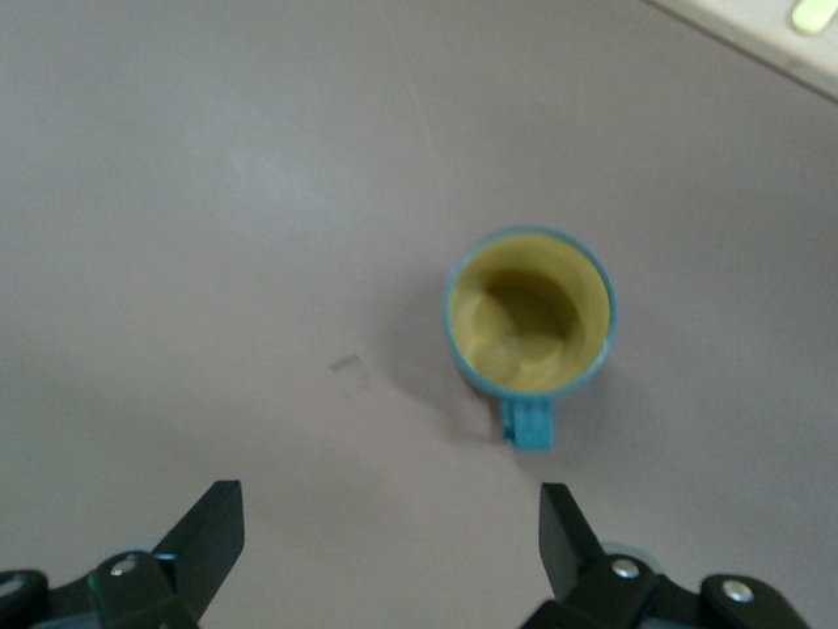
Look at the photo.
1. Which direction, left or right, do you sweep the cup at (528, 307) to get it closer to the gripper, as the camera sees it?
left
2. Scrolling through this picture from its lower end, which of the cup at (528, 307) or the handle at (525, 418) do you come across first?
the handle
